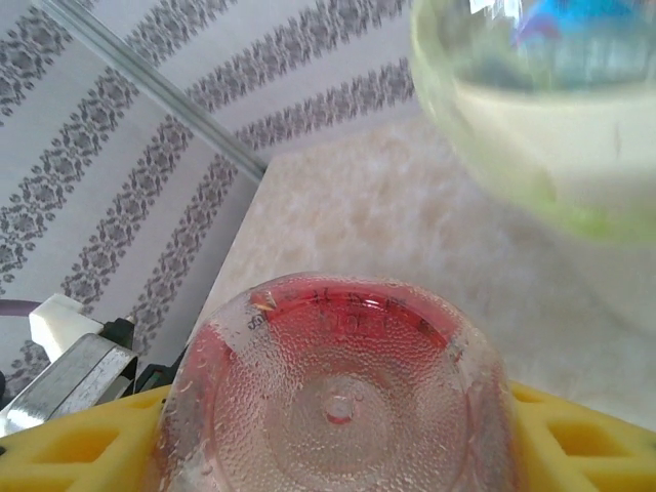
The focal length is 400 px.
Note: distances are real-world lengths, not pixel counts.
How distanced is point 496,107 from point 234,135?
0.85 metres

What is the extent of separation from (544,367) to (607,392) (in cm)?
5.1

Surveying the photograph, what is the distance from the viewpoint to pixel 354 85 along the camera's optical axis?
677mm

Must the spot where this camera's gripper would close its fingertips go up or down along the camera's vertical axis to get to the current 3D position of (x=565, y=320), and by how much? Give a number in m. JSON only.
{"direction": "down", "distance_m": 0.031}

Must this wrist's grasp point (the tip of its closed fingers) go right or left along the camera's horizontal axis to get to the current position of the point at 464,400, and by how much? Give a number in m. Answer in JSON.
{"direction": "right", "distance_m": 0.025}

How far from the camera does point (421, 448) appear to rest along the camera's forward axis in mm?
73

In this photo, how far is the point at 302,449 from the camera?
76mm

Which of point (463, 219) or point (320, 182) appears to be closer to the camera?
point (463, 219)

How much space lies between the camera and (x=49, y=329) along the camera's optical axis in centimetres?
17.3

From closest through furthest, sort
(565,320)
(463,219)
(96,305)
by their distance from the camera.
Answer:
(565,320)
(463,219)
(96,305)

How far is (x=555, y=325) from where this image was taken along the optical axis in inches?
15.06

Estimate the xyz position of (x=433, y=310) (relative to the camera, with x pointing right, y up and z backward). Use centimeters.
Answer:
(2.3, -1.3, -8.7)

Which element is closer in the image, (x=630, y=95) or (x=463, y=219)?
(x=630, y=95)

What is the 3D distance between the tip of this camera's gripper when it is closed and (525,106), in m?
0.12

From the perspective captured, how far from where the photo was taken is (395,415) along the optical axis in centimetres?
7.8

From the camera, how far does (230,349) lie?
8.4cm

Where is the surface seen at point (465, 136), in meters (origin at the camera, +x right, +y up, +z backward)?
(0.066, 0.055, -0.193)

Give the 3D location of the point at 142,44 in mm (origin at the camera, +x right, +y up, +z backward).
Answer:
(-351, 391, -757)

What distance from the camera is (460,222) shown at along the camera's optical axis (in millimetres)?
514

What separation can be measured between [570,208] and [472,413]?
15.6 cm

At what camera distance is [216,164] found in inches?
36.84

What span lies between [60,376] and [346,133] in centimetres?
71.3

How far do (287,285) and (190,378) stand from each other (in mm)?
29

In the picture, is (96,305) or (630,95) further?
(96,305)

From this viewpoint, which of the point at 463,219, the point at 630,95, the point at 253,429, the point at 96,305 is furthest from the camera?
the point at 96,305

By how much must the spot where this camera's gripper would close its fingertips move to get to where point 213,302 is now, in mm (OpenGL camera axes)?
(-230, -70, -714)

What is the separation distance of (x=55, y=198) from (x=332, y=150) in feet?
1.68
